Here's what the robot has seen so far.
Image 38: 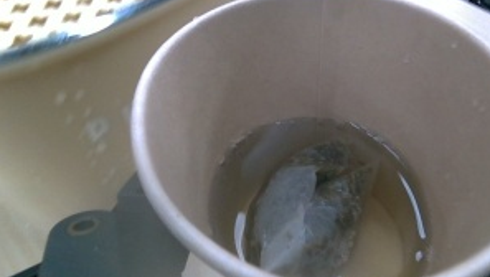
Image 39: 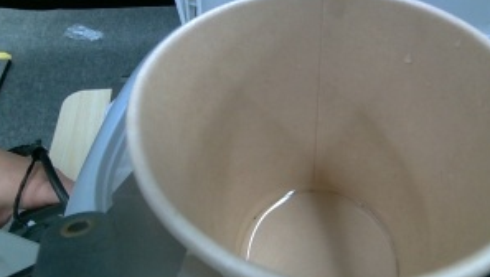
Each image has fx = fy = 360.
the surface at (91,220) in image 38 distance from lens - 7 centimeters
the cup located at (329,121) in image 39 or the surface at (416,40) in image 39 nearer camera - the surface at (416,40) in image 39
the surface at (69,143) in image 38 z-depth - 11 centimeters
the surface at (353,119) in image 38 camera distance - 13 centimeters
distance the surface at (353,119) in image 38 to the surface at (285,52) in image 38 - 4 centimeters
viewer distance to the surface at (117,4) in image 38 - 14 centimeters
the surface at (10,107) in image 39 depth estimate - 133 centimeters
